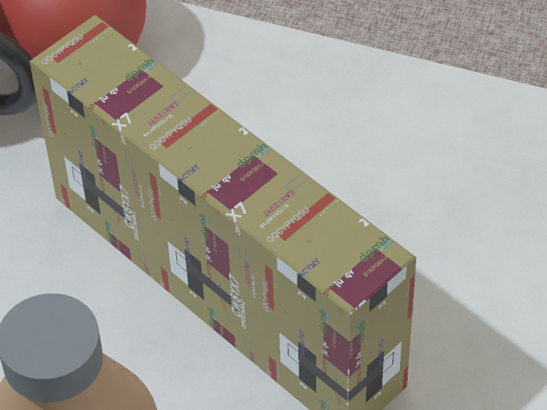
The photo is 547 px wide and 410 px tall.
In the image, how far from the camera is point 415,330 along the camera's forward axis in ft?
2.411

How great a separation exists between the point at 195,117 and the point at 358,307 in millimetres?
108

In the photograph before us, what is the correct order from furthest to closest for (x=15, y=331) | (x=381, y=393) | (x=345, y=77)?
(x=345, y=77) → (x=381, y=393) → (x=15, y=331)

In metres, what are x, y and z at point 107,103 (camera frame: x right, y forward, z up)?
(-0.065, 0.693, 0.039)

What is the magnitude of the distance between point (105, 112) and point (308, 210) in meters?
0.092

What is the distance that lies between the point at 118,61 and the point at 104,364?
7.71 inches

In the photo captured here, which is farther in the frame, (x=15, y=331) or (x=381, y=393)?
(x=381, y=393)

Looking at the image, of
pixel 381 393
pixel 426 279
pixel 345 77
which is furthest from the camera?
pixel 345 77

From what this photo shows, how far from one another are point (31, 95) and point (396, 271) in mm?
208

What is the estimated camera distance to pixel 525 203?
77.4 centimetres

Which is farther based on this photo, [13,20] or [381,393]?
[13,20]

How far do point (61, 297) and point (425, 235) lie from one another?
10.58 inches

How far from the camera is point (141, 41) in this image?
83.6cm

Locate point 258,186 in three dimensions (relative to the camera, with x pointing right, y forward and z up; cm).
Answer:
(-0.6, 66.7, 0.7)

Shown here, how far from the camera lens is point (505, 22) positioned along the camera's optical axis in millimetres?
1970

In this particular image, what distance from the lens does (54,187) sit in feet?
2.537

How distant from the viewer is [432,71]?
32.33 inches

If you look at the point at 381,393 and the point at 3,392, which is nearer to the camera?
the point at 3,392

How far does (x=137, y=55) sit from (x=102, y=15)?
3.02 inches

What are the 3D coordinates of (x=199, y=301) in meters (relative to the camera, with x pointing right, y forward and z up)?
(-0.030, 0.728, -0.039)

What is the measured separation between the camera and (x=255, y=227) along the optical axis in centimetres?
65.5

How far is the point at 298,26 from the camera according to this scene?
1.974m

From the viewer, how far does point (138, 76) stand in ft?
2.301
